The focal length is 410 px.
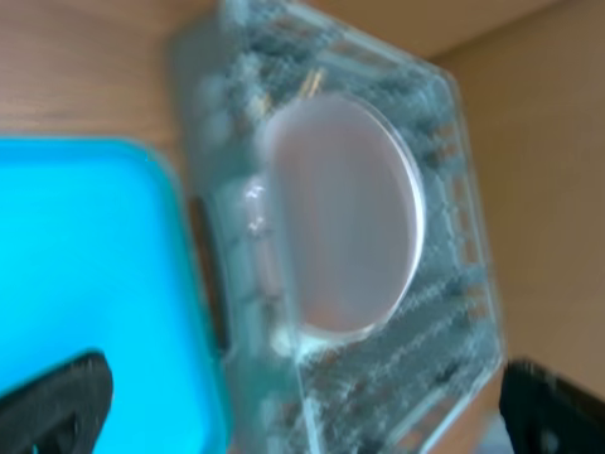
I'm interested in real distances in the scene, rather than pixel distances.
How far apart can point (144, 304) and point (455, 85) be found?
76.0cm

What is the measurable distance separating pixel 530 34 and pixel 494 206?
32.2cm

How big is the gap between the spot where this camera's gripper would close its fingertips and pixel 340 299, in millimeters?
229

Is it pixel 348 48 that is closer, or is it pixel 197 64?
pixel 197 64

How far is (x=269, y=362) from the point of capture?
33.2cm

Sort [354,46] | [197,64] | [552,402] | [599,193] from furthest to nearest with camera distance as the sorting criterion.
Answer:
[599,193], [354,46], [197,64], [552,402]

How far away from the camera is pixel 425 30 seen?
75.7 cm

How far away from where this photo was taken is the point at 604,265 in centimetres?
68.4

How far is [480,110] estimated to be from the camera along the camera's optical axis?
2.656ft

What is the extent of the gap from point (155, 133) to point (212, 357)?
0.695 ft

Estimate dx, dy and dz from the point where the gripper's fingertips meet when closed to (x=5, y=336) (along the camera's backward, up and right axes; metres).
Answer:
(-0.171, -0.037, -0.193)

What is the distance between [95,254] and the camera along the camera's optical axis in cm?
31.8

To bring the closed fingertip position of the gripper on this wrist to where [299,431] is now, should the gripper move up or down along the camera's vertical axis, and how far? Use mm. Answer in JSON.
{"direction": "down", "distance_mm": 127}

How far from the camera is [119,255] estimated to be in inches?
13.10

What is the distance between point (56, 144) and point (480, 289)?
2.101 ft

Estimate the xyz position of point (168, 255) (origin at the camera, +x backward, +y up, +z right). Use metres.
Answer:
(-0.364, -0.025, -0.119)

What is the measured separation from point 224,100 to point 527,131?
643mm

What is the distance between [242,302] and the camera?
345 millimetres

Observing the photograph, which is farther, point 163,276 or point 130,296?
point 163,276

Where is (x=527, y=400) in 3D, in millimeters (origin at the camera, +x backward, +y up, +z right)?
(-84, -36, 47)

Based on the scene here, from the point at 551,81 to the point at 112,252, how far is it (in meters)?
0.773

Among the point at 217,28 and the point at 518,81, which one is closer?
the point at 217,28

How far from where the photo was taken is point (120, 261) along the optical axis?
1.092ft

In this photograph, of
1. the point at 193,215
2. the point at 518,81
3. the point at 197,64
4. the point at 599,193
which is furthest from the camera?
the point at 518,81

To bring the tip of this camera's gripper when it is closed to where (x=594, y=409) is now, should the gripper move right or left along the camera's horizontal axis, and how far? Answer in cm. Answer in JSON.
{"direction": "right", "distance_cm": 4.8}

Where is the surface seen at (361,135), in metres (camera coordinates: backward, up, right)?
(-0.303, 0.068, 0.043)

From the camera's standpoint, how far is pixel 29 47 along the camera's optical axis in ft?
1.012
